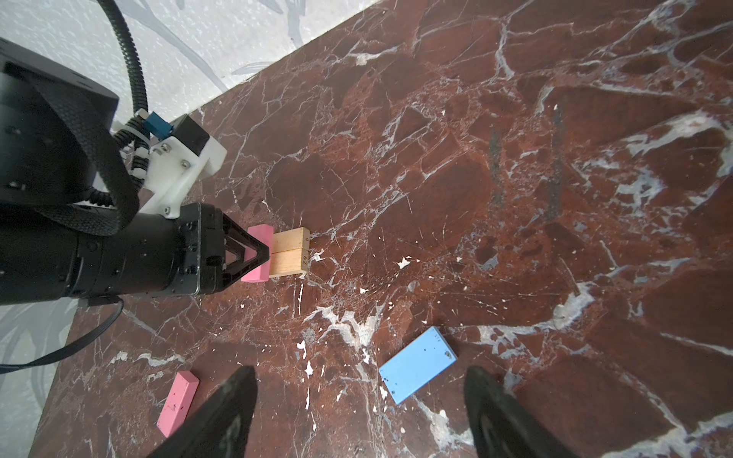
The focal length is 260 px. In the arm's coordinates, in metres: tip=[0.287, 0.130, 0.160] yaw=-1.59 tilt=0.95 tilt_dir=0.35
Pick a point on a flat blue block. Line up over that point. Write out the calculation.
Flat blue block: at (417, 365)
Where the gripper would land: (432, 360)
Error right in the image ≈ -0.013 m
Error up in the image ≈ -0.004 m
Image right, in the arm's axes = (cos(yaw), sin(yaw)) = (cos(-1.59), sin(-1.59)) = (-0.019, -1.000)
Image up, in the arm's axes = (-sin(yaw), cos(yaw)) = (1.000, -0.019)
Move = error right × image right + error up × image up = -0.013 × (-0.019, -1.000) + (-0.004) × (1.000, -0.019) = (-0.004, 0.013) m
New position = tip + move = (0.287, 0.130) + (-0.004, 0.013) = (0.283, 0.143) m
Distance to move = √((-0.004)² + 0.013²) = 0.014 m
Lined up to begin with (within 0.02 m)? 0.014 < 0.02, so yes
